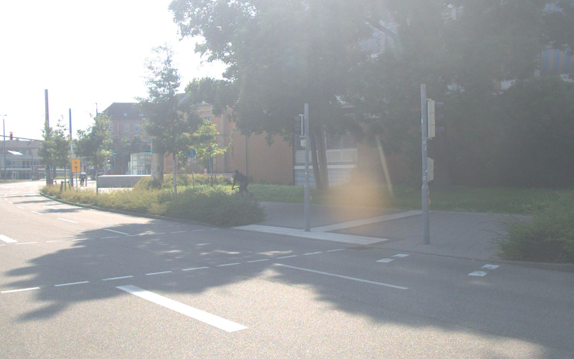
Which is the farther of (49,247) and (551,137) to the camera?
(551,137)

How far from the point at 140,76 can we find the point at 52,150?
23.9 meters

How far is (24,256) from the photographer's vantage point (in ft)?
36.0

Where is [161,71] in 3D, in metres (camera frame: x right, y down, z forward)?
(-5.17, -4.22, 21.53)

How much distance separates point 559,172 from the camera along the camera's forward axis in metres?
24.8

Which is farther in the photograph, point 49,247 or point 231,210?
point 231,210

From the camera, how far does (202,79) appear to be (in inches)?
1149

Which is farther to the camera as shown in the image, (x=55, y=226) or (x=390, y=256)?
(x=55, y=226)

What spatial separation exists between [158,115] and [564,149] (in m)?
18.5

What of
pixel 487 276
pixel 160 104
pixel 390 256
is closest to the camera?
pixel 487 276

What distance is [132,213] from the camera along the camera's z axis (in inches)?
920

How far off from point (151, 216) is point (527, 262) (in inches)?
627

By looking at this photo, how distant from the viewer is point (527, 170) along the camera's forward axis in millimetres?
25762

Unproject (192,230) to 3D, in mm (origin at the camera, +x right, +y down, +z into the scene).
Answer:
(-2909, 1493, 16084)

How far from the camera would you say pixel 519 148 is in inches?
1008

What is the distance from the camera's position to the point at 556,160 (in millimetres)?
24297

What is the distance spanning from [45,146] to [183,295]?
4876 centimetres

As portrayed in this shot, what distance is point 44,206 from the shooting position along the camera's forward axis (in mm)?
31895

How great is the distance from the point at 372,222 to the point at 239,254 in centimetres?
608

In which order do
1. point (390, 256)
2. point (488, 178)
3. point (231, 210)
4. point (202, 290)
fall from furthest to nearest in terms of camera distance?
point (488, 178), point (231, 210), point (390, 256), point (202, 290)

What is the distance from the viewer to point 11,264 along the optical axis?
989cm

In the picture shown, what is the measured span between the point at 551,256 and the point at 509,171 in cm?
2256

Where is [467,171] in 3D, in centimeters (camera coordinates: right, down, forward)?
(1124, -47, 3205)
